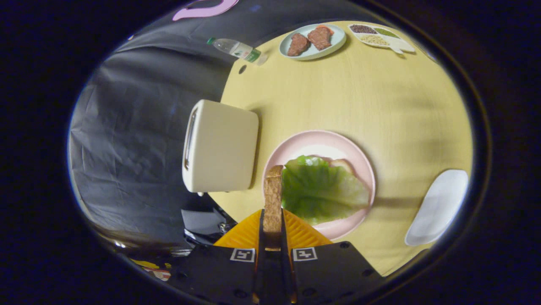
Q1. How far does the camera sit from the pink plate? Report lengths in mm.
A1. 249 millimetres

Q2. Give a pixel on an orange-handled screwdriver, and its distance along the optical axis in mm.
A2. This image doesn't seem to have an orange-handled screwdriver in it.

Q3. Find a cream toaster. Give the pixel, then the depth in mm.
A3. (222, 146), 277 millimetres

Q4. what is distance of the yellow round table at (359, 92) to the camera
Report lengths in mm.
A4. 180 millimetres

